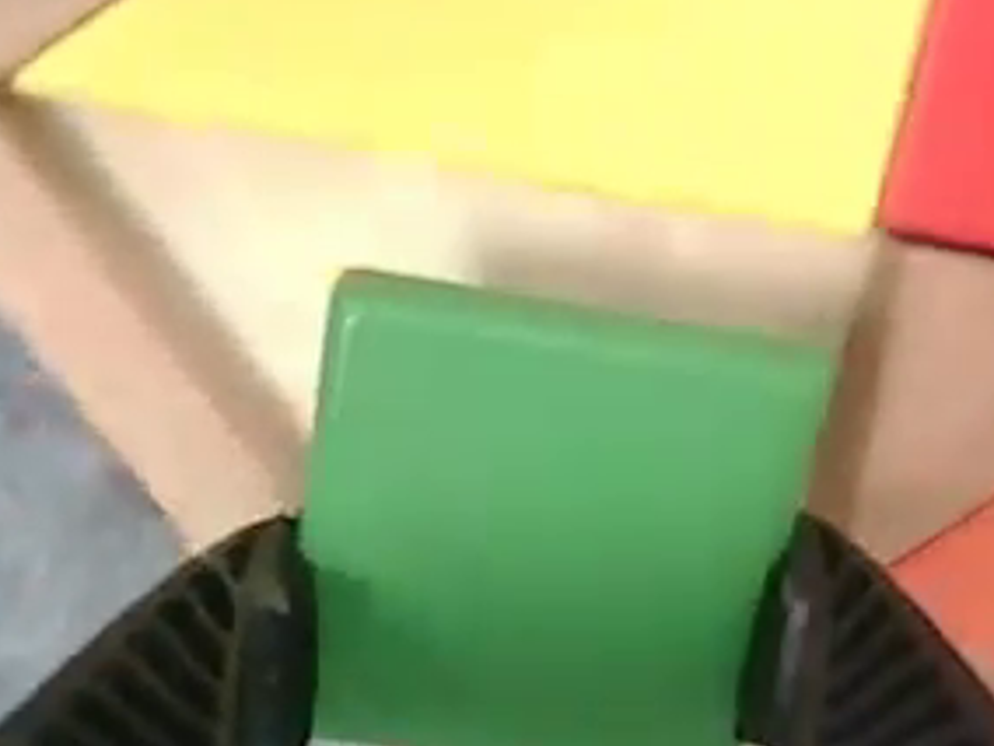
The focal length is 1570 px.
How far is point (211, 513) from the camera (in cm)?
13.3
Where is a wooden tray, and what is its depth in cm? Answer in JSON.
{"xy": [159, 257], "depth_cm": 13.1}
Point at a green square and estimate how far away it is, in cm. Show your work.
Location: (554, 492)
Opposite edges: (309, 498), (769, 569)
Size in pixels = sqrt((769 - 309)**2 + (569 - 498)**2) = 465 px
True size ~ 3.5 cm
Depth = focal length * true size / size in pixels = 1570 * 3.5 / 465 = 11.8 cm
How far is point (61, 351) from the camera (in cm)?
12.8
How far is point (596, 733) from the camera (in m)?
0.124
